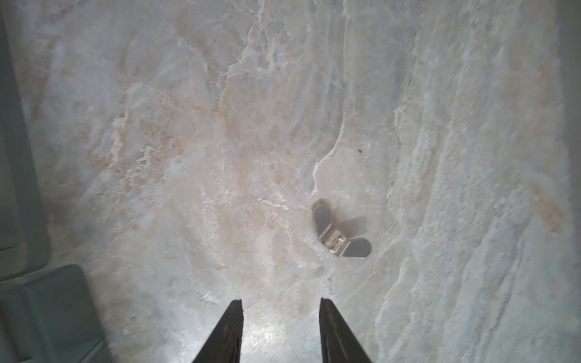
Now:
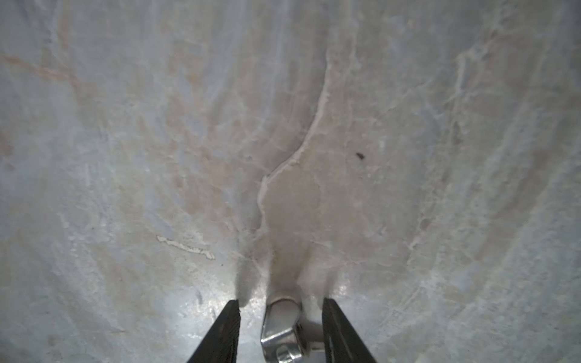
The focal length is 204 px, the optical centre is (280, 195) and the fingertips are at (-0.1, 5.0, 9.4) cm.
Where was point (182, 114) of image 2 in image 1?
[278, 132]
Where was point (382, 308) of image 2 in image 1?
[378, 233]
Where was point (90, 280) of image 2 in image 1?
[210, 230]
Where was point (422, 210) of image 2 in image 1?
[390, 176]
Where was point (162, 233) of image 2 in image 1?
[260, 195]
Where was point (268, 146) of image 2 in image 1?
[318, 147]
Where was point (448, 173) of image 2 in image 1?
[398, 158]
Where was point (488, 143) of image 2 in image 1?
[412, 145]
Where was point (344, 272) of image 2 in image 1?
[357, 213]
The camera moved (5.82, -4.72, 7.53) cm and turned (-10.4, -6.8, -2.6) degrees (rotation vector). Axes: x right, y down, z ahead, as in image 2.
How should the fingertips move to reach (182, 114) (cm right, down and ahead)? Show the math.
Same point in image 1: (278, 132)
Lens distortion: small
Without the rotation = (278, 132) rotated by (10.4, 6.8, 2.6) degrees = (307, 88)
Disparity in x = 307 − 182 = 125 px
Pixels from centre = 307 − 280 = 27 px
Depth = (focal length × move right − pixels from centre × move ahead) / disparity = (204 × 5.82 − 27 × 7.53) / 125 = (1187.28 − 203.31) / 125 = 983.97 / 125 = 7.9 cm
Right of the camera = (x − centre x) × depth / focal length = (182 − 280) × 7.9 / 204 = -3.8 cm
Down from the camera = (y − centre y) × depth / focal length = (114 − 195) × 7.9 / 204 = -3.1 cm
From the fingertips = (right, down, depth) − fingertips = (-3.8, -3.1, 7.9) − (-0.1, 5.0, 9.4) = (-3.7, -8.1, -1.5) cm
Between the fingers? no
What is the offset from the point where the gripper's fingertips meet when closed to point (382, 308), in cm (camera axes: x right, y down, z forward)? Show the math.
Same point in image 1: (378, 233)
Lens distortion: small
Without the rotation = (378, 233) rotated by (10.4, 6.8, 2.6) degrees = (406, 202)
Disparity in y = 202 − 308 = -106 px
Pixels from centre = 202 − 195 = 7 px
Depth = (focal length × move down − pixels from centre × move ahead) / disparity = (204 × (-4.72) − 7 × 7.53) / (-106) = (-962.88 − 52.71) / (-106) = -1015.59 / (-106) = 9.6 cm
Right of the camera ≈ 4.8 cm
Down from the camera ≈ 4.9 cm
From the fingertips = (right, down, depth) − fingertips = (4.8, 4.9, 9.6) − (-0.1, 5.0, 9.4) = (4.9, -0.1, 0.2) cm
Between the fingers? maybe
